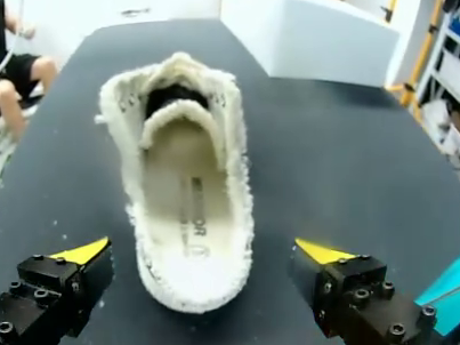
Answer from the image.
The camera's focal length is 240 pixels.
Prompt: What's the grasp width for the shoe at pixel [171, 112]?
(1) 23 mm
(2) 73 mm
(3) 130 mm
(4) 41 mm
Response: 2

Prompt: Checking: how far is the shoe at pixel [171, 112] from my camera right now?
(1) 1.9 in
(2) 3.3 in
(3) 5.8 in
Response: 3

